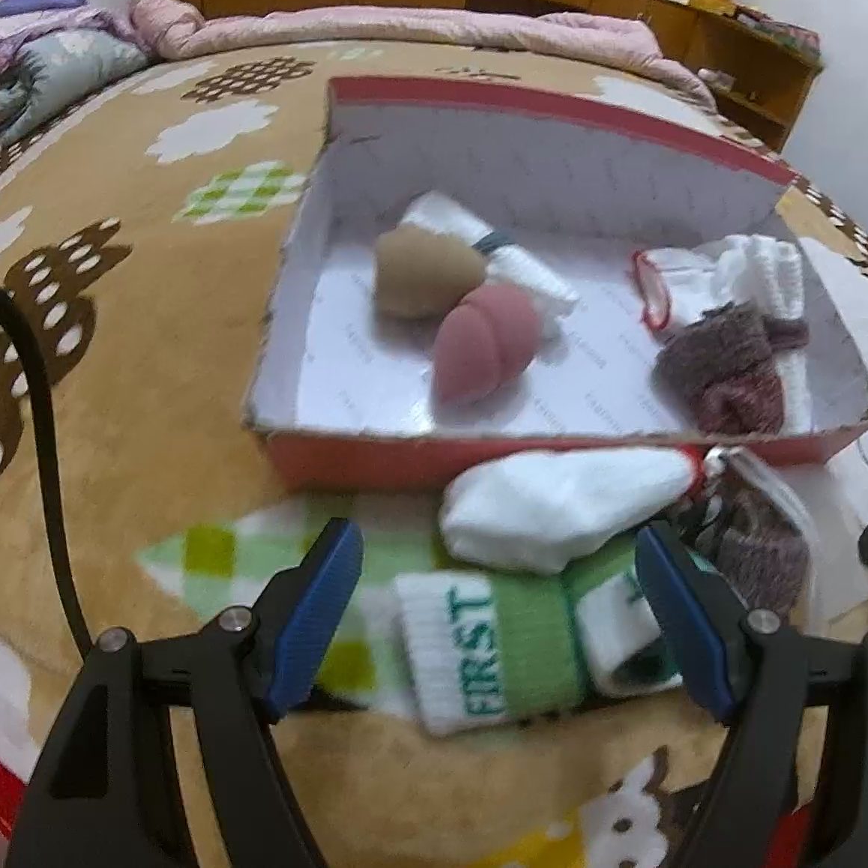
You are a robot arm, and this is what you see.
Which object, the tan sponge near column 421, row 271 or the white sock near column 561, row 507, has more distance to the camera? the tan sponge
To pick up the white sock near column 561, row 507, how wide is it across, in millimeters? around 31 mm
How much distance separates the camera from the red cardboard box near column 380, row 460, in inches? around 5.5 in
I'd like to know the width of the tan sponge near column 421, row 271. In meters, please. around 0.047 m
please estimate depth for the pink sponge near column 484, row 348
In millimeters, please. around 169 mm
